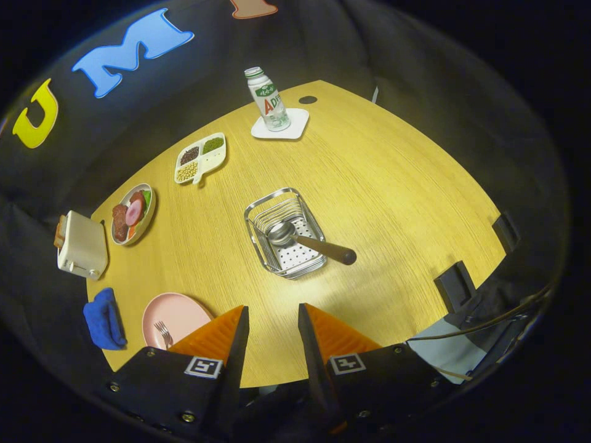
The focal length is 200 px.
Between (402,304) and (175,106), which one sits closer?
(402,304)

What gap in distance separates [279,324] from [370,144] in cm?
42.8

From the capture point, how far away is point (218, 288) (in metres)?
0.301

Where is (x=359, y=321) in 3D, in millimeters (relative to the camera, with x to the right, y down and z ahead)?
(93, 155, 236)

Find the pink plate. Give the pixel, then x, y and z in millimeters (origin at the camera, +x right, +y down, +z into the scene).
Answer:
(172, 317), at (-221, 202, 280)

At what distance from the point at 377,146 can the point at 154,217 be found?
0.564 metres

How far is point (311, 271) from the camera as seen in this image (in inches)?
10.68

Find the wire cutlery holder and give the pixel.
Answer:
(298,255)

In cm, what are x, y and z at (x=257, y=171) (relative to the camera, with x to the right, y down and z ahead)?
(-7.8, -12.1, 41.1)

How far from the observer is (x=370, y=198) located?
328mm

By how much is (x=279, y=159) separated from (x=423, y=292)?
39.3cm

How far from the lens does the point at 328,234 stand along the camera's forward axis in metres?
0.312

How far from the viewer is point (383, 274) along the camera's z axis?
10.34 inches

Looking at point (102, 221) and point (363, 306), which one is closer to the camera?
point (363, 306)

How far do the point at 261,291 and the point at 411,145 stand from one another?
1.498 feet

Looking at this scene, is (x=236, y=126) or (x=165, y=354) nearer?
(x=165, y=354)

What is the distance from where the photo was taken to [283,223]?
0.965ft

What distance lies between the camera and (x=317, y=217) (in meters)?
0.331

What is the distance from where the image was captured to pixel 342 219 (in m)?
0.320
